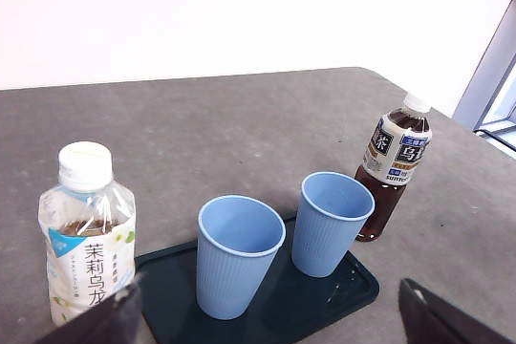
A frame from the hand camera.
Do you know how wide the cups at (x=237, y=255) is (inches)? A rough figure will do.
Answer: ~3 in
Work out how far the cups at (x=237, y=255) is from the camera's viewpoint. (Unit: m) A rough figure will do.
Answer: ~0.37 m
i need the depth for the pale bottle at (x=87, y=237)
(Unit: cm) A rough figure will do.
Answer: ~27 cm
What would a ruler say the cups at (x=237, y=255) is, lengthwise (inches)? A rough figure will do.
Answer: ~5 in
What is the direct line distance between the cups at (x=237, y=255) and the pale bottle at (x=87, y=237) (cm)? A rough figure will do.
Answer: ~14 cm
